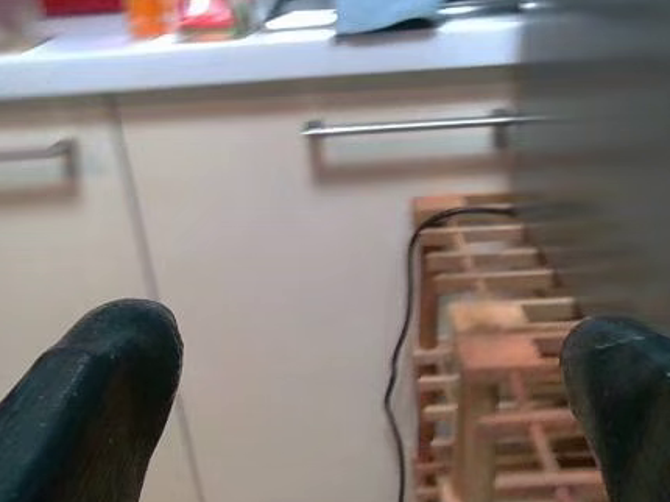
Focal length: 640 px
The distance between the camera and pixel (237, 172) comes out to 64.6 cm.
Pixel (98, 284) appears at a camera distance of 70.6 cm.
From the camera's viewpoint, the closer of pixel (190, 295) and pixel (215, 69) is pixel (215, 69).
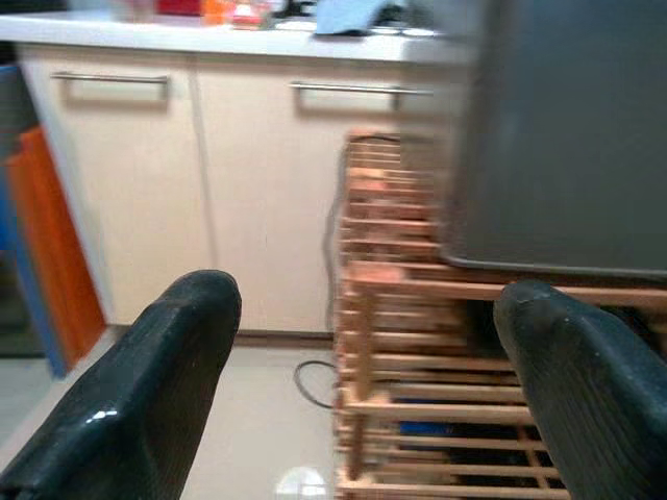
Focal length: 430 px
The distance between the camera and pixel (81, 195) comes out to 89.8 cm.
Pixel (637, 378) appears at a camera distance of 6.2 cm.
From the camera's viewpoint, the closer of pixel (514, 90) and pixel (299, 134) is pixel (514, 90).
